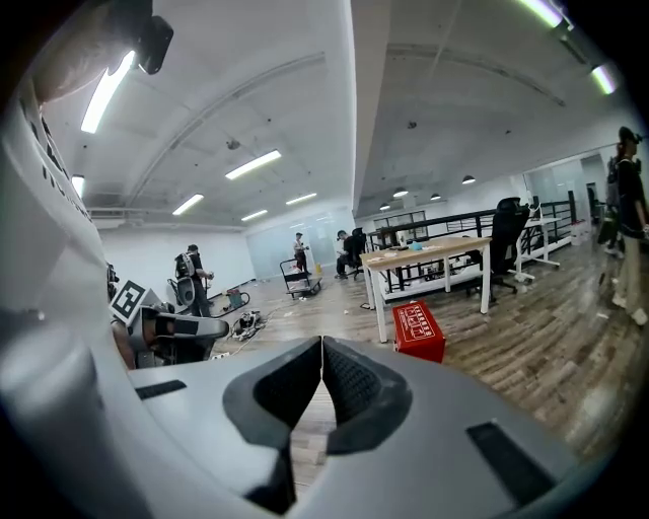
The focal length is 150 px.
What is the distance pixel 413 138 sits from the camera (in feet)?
10.009

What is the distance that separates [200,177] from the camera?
3176 millimetres

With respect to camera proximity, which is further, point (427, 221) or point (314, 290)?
point (314, 290)

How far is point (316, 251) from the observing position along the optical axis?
6278 mm

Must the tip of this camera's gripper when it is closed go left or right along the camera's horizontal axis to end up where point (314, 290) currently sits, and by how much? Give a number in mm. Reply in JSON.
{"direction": "left", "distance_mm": 184}

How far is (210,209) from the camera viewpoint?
16.696 feet

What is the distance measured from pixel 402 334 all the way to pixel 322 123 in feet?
13.028

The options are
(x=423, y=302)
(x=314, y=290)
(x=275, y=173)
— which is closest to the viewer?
(x=423, y=302)

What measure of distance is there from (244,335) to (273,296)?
188.0 cm

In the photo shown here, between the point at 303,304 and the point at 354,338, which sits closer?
the point at 354,338

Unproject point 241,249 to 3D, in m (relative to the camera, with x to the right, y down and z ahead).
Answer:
(-3.643, -0.625, 6.397)

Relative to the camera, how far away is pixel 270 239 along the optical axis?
6359 mm

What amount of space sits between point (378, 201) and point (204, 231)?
725.1cm

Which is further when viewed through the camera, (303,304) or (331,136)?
(331,136)

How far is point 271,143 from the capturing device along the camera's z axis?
2.957m

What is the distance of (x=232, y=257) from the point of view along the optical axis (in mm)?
5885

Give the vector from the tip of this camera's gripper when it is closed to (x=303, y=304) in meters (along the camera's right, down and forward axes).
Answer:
(-0.351, 0.699, 2.652)

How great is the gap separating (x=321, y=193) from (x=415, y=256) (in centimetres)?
574.6

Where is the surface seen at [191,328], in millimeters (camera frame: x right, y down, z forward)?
(-174, 86, 156)

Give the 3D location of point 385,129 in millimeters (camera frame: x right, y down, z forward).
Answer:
(1470, -3163, 2769)

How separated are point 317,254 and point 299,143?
13.326 ft

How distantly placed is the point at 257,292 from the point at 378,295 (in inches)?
169.54

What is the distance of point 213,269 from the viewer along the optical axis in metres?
5.012

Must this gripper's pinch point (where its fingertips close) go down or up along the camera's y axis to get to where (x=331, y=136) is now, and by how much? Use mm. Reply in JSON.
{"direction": "up", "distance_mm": 3200}

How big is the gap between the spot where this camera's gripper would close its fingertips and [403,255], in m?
1.262

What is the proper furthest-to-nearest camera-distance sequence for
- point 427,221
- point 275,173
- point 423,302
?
point 275,173, point 427,221, point 423,302

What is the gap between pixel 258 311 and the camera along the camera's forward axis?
8.190 ft
